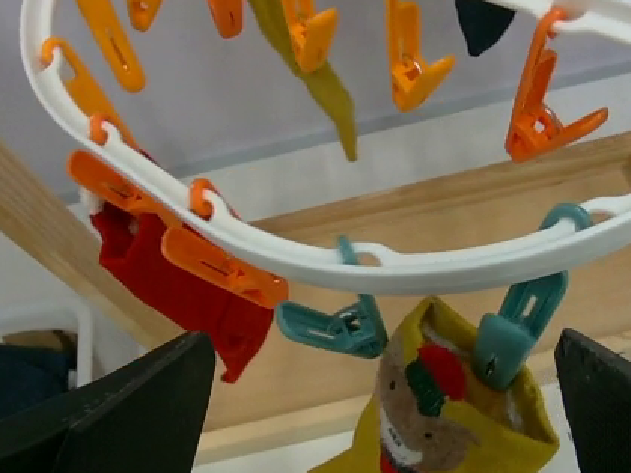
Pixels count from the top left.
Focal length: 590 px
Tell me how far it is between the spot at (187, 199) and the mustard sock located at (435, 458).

0.128 m

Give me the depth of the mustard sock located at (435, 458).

0.210 m

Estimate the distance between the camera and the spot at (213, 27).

0.643 m

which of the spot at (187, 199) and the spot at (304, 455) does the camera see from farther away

The spot at (304, 455)

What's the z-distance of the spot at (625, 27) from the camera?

0.172 m

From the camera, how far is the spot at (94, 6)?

0.291 m

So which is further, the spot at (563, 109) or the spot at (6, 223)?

The spot at (563, 109)

